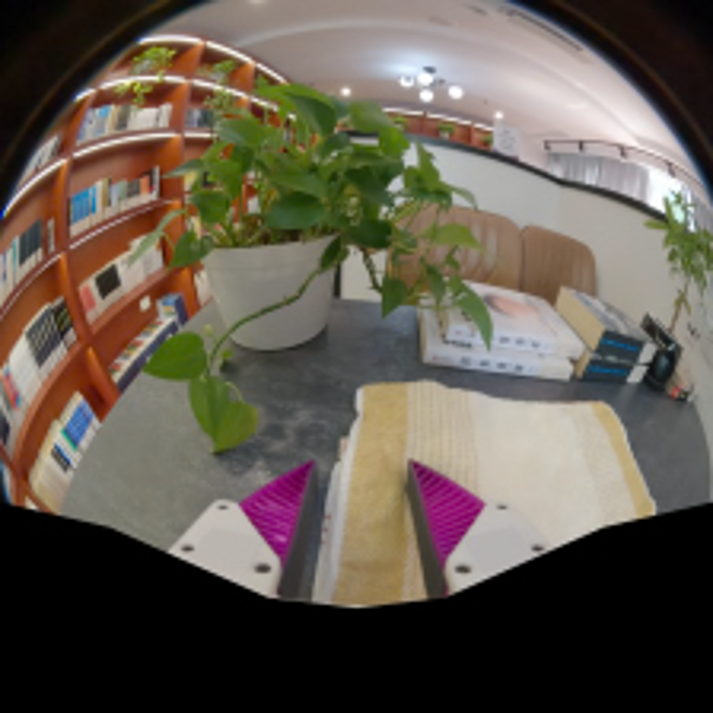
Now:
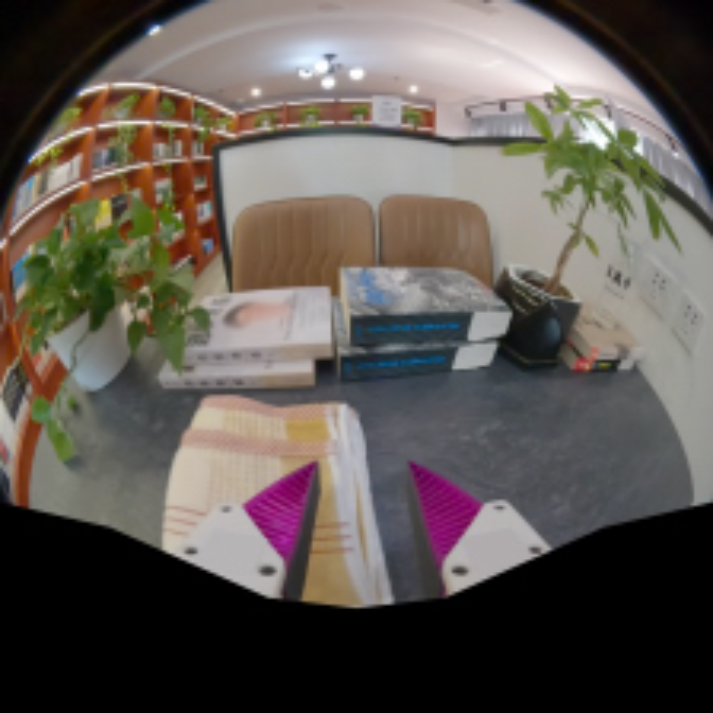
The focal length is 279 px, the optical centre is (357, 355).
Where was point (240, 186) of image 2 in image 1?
hidden
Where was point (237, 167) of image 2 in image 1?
hidden
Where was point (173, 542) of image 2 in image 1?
[595, 508]
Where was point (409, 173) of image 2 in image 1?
[523, 203]
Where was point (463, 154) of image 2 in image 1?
[569, 195]
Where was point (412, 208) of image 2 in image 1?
[545, 240]
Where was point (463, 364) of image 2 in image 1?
[630, 379]
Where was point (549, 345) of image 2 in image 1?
[665, 373]
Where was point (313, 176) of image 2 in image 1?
hidden
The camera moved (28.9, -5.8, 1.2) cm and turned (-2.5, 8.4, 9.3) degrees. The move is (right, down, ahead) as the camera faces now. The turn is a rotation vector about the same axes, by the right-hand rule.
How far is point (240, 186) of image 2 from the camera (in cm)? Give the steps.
Same point in image 1: hidden, so can't triangulate
Estimated depth ≈ 104.1 cm
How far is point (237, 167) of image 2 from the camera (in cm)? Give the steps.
Same point in image 1: hidden, so can't triangulate
Estimated depth ≈ 98.1 cm
